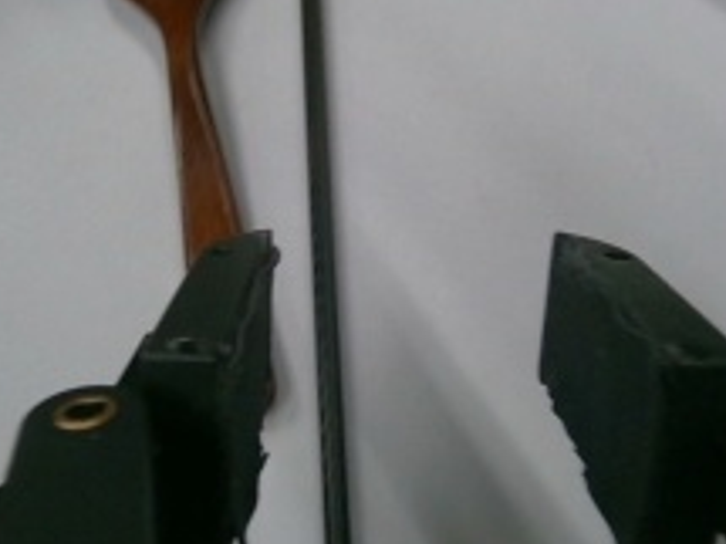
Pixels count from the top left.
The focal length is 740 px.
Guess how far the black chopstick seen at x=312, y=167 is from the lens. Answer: It's about 172 mm away.
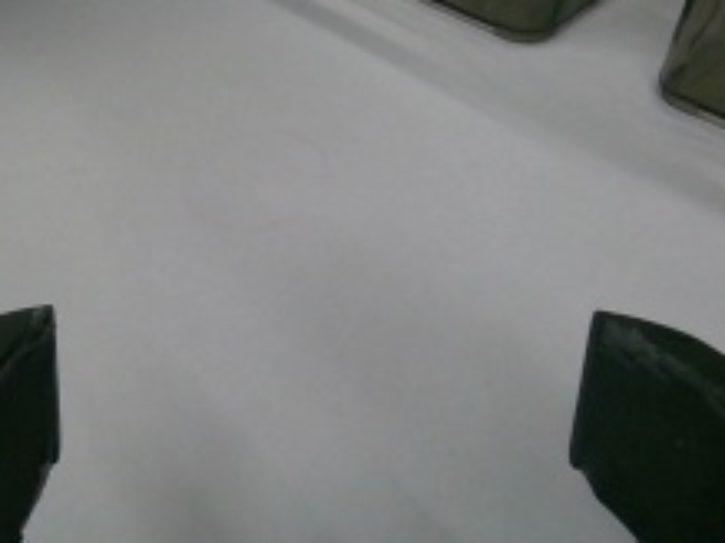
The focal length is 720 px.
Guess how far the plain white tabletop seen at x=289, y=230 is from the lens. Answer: It's about 176 mm away.
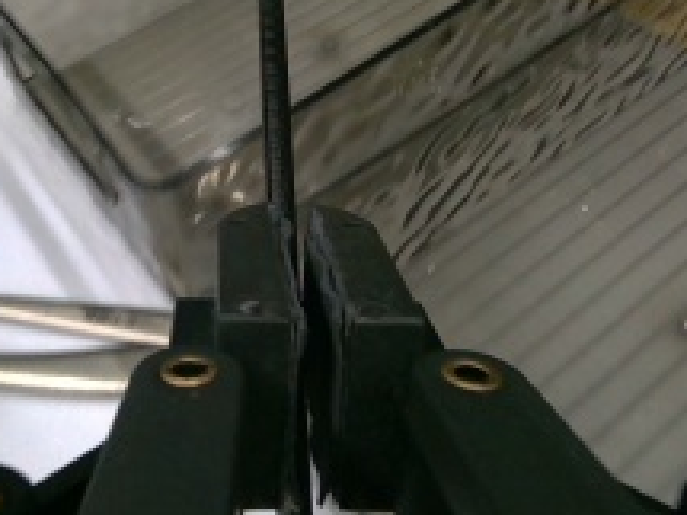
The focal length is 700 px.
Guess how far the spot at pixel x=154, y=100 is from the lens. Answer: It's about 299 mm away.
